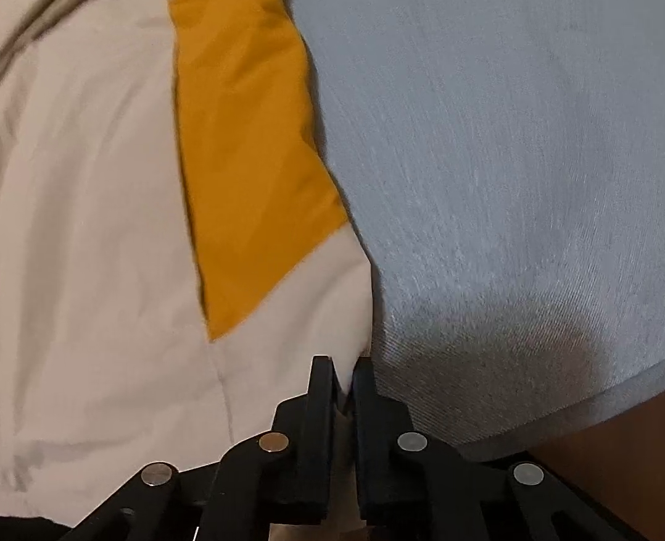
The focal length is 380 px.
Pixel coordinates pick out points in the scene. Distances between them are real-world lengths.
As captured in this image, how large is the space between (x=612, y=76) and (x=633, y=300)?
0.443ft

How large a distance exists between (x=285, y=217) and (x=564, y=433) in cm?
15.1

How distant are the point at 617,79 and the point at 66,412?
35.7 centimetres

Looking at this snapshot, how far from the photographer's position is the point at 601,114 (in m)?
0.157

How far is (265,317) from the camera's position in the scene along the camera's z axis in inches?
5.48

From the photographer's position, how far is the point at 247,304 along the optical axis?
14.4 centimetres

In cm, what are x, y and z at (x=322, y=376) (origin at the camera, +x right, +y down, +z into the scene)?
(-0.3, 3.0, 10.6)

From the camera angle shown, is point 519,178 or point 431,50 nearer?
point 519,178

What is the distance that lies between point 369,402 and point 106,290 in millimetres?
141

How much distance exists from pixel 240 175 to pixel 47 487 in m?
0.204

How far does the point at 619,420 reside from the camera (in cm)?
12.9

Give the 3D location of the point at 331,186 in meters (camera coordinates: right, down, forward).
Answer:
(0.000, -0.034, 0.153)

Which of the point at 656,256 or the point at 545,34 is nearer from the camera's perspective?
the point at 656,256

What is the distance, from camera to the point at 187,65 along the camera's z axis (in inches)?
7.27

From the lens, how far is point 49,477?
14.2 centimetres

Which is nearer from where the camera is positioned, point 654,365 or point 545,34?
point 654,365

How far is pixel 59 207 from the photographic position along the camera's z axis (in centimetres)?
17.6

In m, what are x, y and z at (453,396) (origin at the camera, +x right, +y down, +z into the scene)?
(0.048, 0.050, 0.141)

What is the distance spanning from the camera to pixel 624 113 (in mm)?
155

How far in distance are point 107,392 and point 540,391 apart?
19.2 cm

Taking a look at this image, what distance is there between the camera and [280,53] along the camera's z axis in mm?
175
